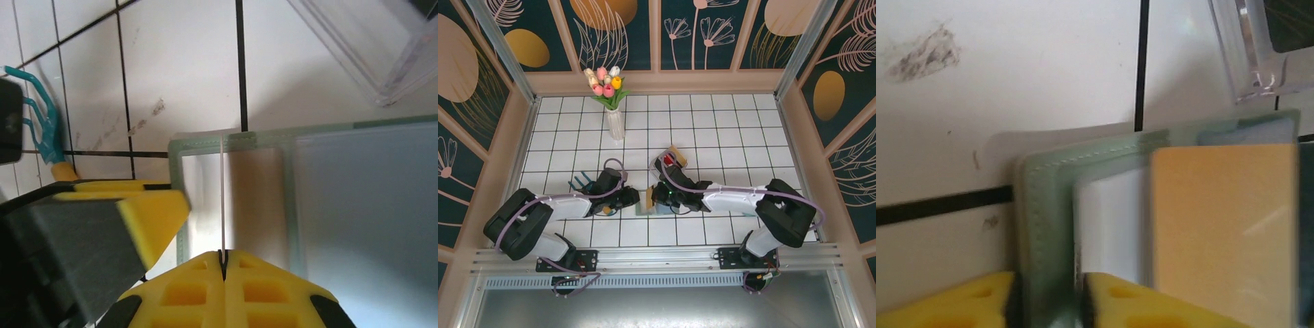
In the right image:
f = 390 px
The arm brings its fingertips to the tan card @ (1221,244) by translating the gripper 1.8 in to the right, 0.1 in up and 0.5 in forward.
